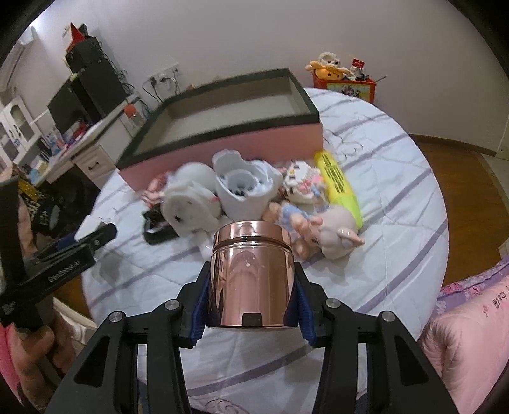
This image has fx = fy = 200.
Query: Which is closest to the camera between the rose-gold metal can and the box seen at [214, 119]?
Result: The rose-gold metal can
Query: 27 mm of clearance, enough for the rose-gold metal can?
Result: No
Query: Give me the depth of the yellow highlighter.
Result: ~170 mm
